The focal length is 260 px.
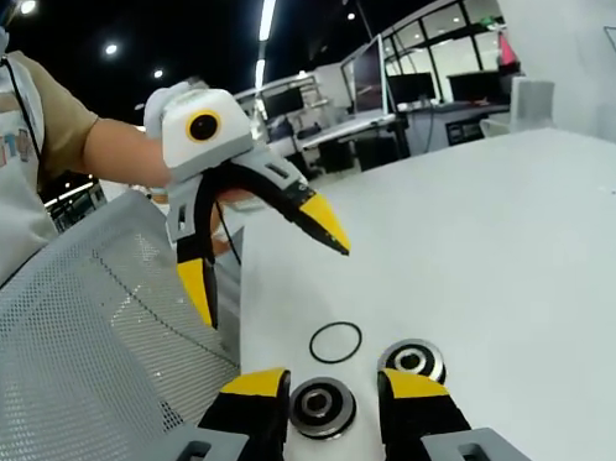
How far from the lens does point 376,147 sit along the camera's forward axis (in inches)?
91.75

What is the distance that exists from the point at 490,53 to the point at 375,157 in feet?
6.581

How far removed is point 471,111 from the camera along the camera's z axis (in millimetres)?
1572

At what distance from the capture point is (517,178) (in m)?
0.351

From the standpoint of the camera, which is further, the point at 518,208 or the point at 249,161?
the point at 518,208

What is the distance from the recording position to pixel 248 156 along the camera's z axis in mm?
220

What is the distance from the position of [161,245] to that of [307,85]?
469.9 centimetres

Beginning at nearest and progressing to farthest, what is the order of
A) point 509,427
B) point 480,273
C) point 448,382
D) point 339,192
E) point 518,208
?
1. point 509,427
2. point 448,382
3. point 480,273
4. point 518,208
5. point 339,192

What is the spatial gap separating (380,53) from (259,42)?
3.407 m

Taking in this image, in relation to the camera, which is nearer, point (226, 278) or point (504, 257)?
point (504, 257)

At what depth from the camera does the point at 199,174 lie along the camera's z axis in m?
0.215

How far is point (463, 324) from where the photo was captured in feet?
0.545

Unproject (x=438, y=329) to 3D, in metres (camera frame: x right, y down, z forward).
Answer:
(0.099, 0.076, 0.173)

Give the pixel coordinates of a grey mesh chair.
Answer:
(73, 336)

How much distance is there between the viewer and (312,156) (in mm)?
3432

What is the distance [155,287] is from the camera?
0.230 m

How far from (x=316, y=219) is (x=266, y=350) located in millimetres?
124

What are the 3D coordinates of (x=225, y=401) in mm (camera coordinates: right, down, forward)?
(-30, 58, 74)
